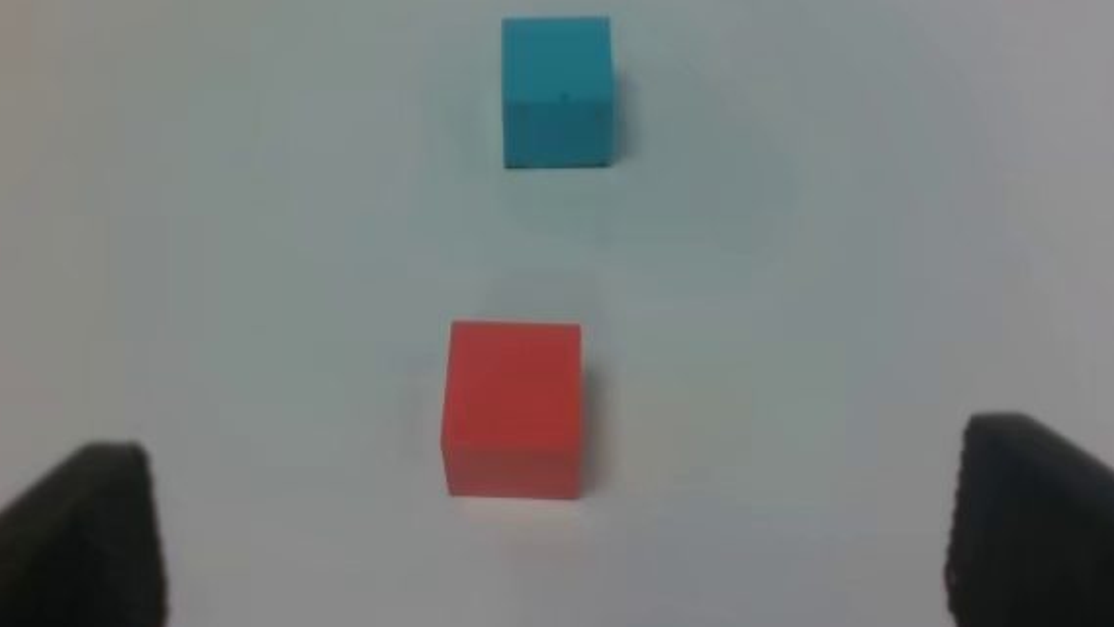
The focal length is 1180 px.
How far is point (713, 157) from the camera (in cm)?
41.9
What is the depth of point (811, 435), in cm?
35.2
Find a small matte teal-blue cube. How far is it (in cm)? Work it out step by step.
Position in the image: (555, 57)
Opposite edges: (558, 18), (558, 167)
Size in pixels = 167 - 18 = 149 px
Physical size: about 5.2 cm
Distance = focal length * physical size / size in pixels = 1180 * 5.2 / 149 = 41.2 cm
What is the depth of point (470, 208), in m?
0.41
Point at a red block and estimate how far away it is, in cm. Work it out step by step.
Position in the image: (511, 428)
Opposite edges: (509, 497), (515, 325)
Size in pixels = sqrt((515 - 509)^2 + (497 - 325)^2) = 172 px
Physical size: about 4.9 cm
Distance = focal length * physical size / size in pixels = 1180 * 4.9 / 172 = 33.6 cm
